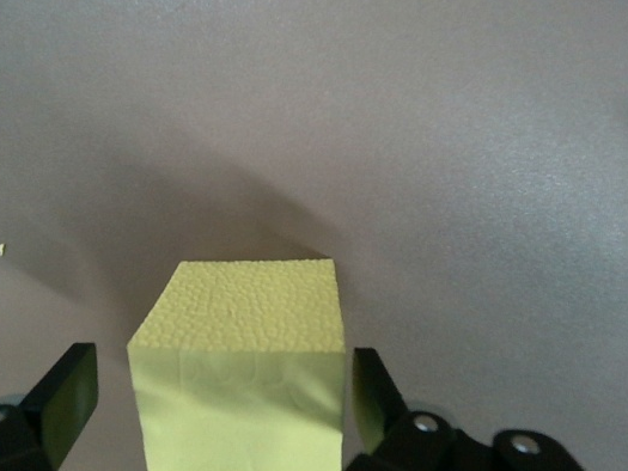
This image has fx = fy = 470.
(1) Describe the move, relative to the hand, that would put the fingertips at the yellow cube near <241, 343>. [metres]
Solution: 0.007 m right, 0.025 m up and 0.033 m back, relative to the hand.
